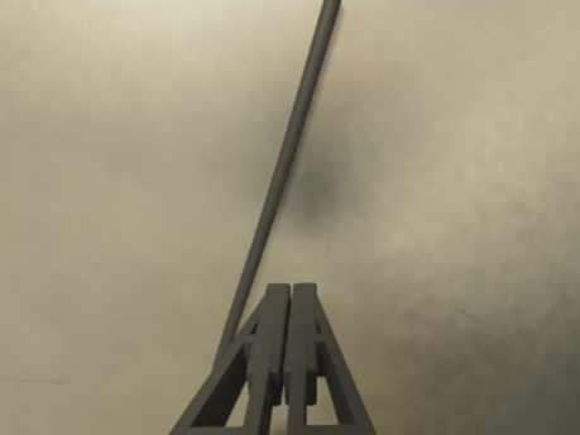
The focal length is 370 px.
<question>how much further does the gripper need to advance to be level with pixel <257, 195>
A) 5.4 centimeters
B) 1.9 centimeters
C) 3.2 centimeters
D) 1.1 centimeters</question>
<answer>C</answer>
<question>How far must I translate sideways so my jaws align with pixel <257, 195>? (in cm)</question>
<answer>Left 1.5 centimeters</answer>
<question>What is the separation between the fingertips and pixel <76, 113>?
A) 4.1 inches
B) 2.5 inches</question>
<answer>A</answer>
